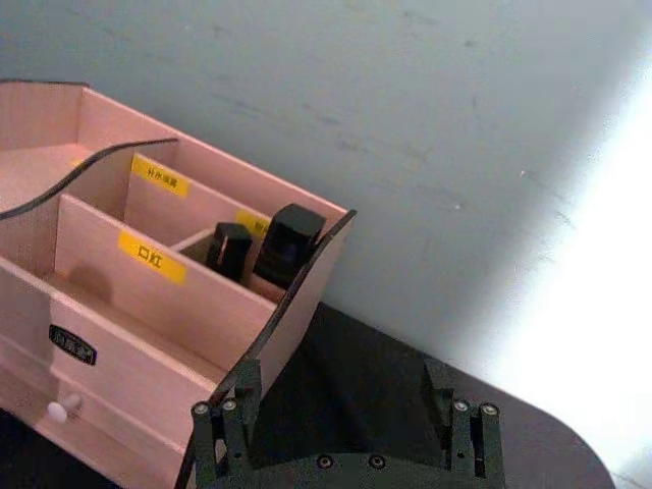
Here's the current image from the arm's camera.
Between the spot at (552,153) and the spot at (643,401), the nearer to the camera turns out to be the spot at (552,153).
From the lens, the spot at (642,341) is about 386 millimeters away.
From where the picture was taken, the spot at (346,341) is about 395 millimeters away.
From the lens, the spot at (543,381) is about 425 millimeters away.
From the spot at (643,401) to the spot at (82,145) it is 611 millimeters.
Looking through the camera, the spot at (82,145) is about 377 millimeters away.
